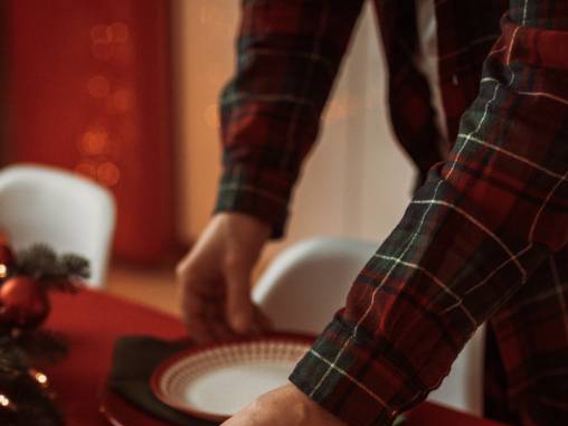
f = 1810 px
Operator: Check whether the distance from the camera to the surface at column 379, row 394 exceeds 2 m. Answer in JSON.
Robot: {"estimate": false}
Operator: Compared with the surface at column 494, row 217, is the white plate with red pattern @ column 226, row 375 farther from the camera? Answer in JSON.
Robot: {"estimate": true}
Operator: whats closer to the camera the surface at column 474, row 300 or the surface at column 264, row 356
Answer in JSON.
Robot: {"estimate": "surface at column 474, row 300"}
